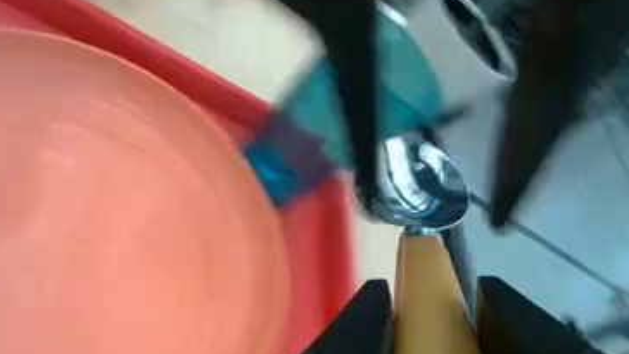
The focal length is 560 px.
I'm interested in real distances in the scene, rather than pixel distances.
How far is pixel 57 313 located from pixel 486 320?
0.265 m

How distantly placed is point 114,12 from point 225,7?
0.437ft

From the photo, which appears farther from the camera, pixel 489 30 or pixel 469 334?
pixel 489 30

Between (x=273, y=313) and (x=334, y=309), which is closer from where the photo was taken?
(x=273, y=313)

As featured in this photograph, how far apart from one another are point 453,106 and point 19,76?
0.437 meters

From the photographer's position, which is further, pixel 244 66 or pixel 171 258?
pixel 244 66

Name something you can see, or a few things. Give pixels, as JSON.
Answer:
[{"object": "spoon", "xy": [419, 204]}]

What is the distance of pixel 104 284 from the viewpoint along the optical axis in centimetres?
31.8

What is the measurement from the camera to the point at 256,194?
0.391 meters

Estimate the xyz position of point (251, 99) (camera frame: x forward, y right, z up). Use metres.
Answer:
(0.469, -0.050, 0.063)

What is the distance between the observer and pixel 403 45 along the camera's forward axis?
399 millimetres

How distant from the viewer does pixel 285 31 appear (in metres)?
0.612

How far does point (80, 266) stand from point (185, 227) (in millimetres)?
74

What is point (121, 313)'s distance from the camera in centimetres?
31.4

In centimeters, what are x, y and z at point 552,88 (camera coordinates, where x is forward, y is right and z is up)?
(12.0, 5.3, 2.0)

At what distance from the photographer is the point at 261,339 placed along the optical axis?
0.335 meters

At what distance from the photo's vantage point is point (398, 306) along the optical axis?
98mm

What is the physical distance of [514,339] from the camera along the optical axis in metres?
0.074
